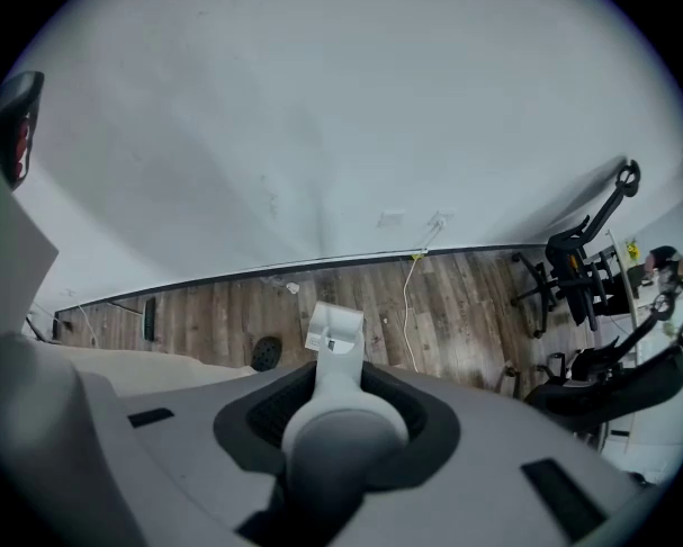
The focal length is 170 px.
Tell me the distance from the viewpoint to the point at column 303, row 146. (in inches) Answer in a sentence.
The point at column 303, row 146 lies at roughly 12.5 in from the camera.

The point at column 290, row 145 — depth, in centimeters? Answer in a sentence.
The z-distance from the camera to the point at column 290, row 145 is 31.0 cm.

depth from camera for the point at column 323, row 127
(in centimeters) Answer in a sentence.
The z-distance from the camera to the point at column 323, row 127 is 28.6 cm.

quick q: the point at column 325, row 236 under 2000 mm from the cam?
yes

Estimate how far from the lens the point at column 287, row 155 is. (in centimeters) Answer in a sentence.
The z-distance from the camera to the point at column 287, row 155 is 33.1 cm.

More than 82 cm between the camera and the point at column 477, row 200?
no

